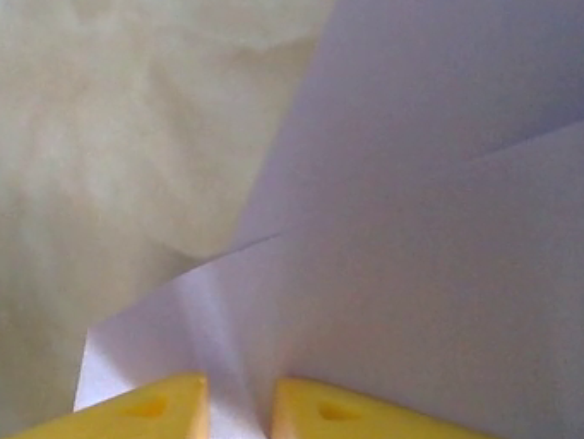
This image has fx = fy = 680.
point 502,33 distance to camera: 6.0 cm
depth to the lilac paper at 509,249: 6.7 cm
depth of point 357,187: 7.5 cm
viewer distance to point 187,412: 7.9 cm
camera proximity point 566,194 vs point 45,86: point 566,194
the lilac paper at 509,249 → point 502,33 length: 2.1 cm
